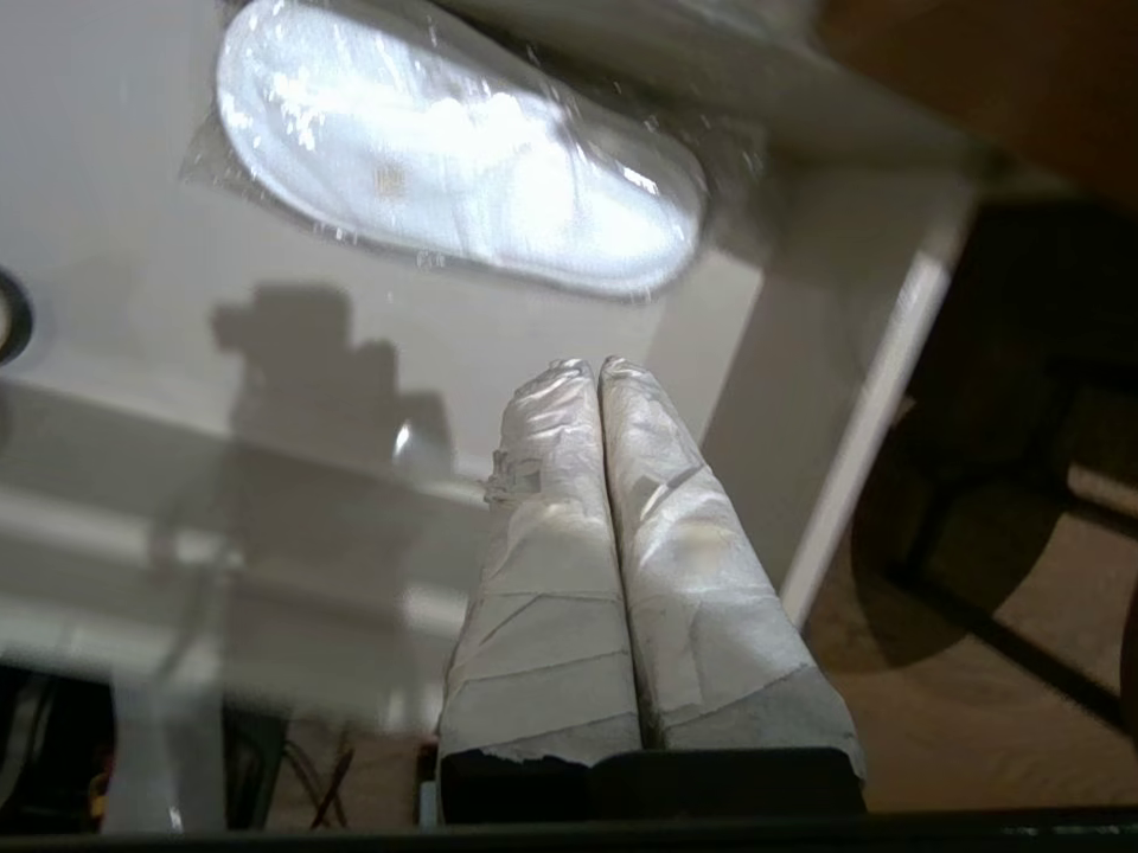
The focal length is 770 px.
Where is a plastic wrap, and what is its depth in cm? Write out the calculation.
Pixel: (391, 132)
Endpoints: (220, 59), (701, 243)
Span in the image = √((701 − 220)² + (243 − 59)²) = 515 px
Real span ≈ 27.4 cm
Distance from the camera = focal length × real span ÷ span in the image = 770 × 27.4 ÷ 515 = 41.0 cm
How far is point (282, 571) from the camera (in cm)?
34.2
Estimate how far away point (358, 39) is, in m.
0.387
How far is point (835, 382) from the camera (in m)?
0.393
